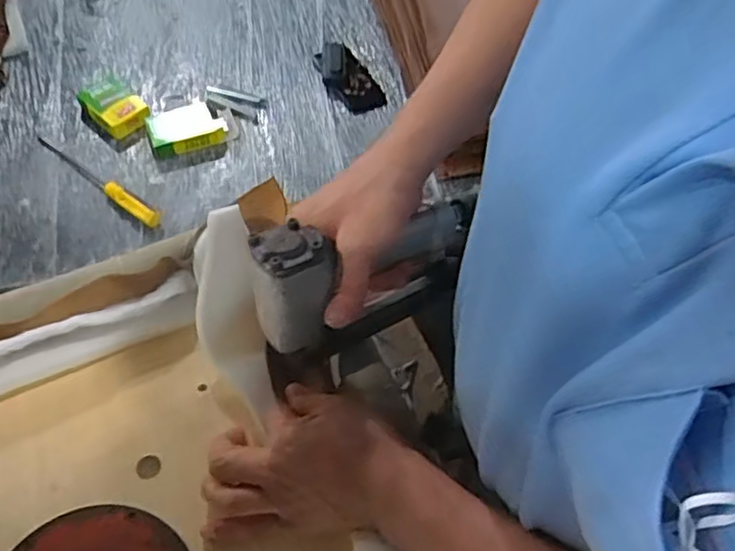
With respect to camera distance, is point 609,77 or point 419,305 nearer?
point 609,77

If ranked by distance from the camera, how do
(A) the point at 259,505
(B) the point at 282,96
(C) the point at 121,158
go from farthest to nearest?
(B) the point at 282,96 → (C) the point at 121,158 → (A) the point at 259,505

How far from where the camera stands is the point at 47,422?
1.742 feet

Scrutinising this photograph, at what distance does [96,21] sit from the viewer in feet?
4.315

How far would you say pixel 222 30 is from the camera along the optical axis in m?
1.300

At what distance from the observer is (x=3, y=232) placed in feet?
3.344

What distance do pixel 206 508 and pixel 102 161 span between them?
0.794 meters

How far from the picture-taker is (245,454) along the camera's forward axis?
0.477 meters

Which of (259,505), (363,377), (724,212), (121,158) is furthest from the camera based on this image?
(121,158)

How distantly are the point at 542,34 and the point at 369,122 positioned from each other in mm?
946

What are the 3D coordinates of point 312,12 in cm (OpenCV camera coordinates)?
(-11.3, -54.2, 135.2)

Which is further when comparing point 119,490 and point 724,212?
point 119,490

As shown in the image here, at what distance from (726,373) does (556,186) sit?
0.340 feet

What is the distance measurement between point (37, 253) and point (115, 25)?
1.832ft

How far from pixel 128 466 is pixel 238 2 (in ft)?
3.663

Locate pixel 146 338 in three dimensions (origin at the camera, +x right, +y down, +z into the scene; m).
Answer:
(-0.192, 0.055, 0.573)

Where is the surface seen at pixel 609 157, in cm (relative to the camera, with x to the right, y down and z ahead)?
(9.2, -4.5, 24.8)

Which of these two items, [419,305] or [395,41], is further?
[395,41]

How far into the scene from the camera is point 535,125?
290mm

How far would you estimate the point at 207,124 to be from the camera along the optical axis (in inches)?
45.56

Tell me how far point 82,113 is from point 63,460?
0.837 m

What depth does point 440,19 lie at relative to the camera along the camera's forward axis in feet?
3.385

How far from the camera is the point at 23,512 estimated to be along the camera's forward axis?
47.9 cm
